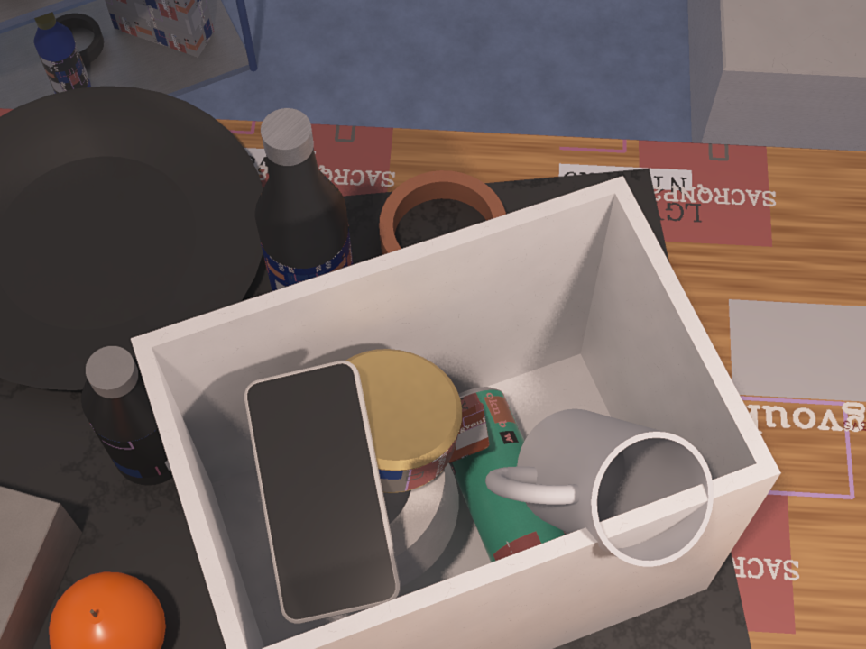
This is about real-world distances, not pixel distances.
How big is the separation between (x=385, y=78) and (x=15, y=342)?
4.450 ft

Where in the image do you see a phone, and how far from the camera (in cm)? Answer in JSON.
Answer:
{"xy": [321, 492], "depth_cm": 75.4}

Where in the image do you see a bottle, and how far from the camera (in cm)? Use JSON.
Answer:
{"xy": [124, 416], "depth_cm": 84.3}

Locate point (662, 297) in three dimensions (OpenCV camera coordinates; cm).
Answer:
(13.1, -1.6, 76.2)

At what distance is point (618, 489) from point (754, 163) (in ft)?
1.245

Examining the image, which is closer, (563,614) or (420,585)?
(563,614)

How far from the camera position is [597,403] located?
958 millimetres

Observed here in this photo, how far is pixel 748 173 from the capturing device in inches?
41.38

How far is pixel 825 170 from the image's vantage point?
1.052 metres

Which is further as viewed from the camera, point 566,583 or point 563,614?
point 563,614

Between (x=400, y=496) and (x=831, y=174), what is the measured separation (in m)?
0.430

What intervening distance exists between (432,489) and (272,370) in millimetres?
122

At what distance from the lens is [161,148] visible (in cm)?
105.4

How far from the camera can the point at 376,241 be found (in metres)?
1.024

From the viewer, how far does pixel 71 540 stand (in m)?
0.902

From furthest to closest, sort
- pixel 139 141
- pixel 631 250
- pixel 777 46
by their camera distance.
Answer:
1. pixel 777 46
2. pixel 139 141
3. pixel 631 250

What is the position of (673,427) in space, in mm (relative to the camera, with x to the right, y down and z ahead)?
(148, 64, 822)

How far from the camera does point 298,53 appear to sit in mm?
2266

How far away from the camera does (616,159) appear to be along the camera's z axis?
3.470ft
